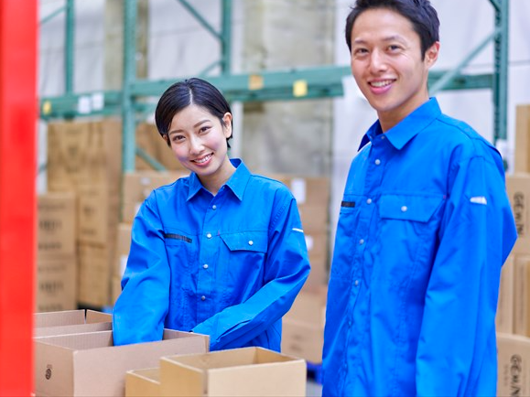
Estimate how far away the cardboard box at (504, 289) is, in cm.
382.0
